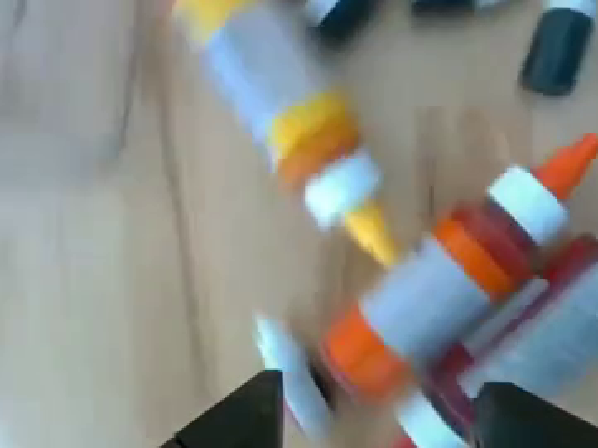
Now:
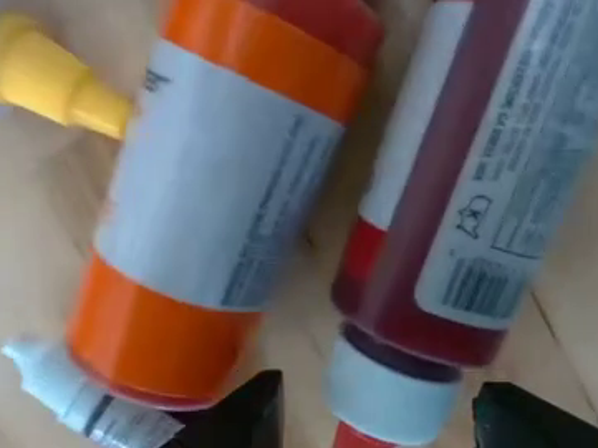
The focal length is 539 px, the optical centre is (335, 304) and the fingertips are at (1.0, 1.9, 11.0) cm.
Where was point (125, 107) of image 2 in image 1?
[392, 250]
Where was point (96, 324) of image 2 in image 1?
[345, 339]
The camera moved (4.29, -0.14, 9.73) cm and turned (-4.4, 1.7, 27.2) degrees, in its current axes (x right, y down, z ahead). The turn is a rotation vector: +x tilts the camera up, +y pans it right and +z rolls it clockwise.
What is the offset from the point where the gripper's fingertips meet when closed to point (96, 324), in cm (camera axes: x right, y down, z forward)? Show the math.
Same point in image 1: (345, 339)
Lens distortion: small
Corrected for the turn = (345, 339) rotated by (4.4, -1.7, -27.2) degrees = (335, 294)
Parallax in x = 335 - 96 = 239 px
Pixels from centre = 335 - 335 = 0 px
Depth = (focal length × move right - pixels from centre × move ahead) / parallax = (539 × 4.29 - 0 × 9.73) / 239 = (2312.31 - 0) / 239 = 2312.31 / 239 = 9.7 cm
Right of the camera = (x - centre x) × depth / focal length = (96 - 335) × 9.7 / 539 = -4.3 cm
Down from the camera = (y - centre y) × depth / focal length = (324 - 304) × 9.7 / 539 = 0.4 cm
From the fingertips = (right, down, depth) - fingertips = (-4.3, 0.4, 9.7) - (1.0, 1.9, 11.0) = (-5.3, -1.5, -1.3) cm
Between the fingers? no
